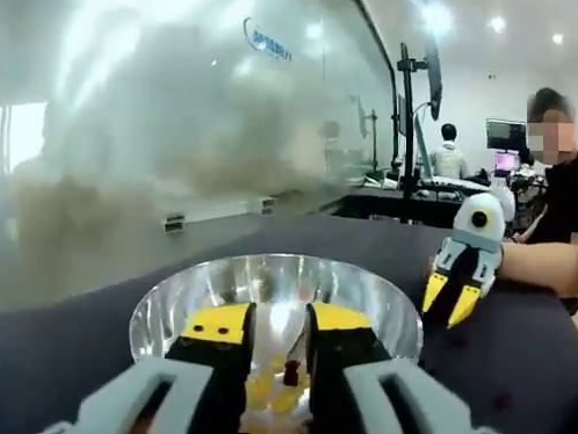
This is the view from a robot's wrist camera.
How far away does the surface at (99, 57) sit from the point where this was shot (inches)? The camera is 9.5 inches from the surface at (99, 57).
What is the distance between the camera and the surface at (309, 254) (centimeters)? Its depth is about 50.2 centimeters.
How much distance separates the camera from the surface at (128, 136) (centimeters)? The depth is 33.9 centimeters.
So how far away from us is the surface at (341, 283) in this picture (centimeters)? About 22.9 centimeters.
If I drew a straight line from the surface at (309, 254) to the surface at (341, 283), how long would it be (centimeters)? Approximately 27.3 centimeters.
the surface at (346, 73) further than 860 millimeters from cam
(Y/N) Y
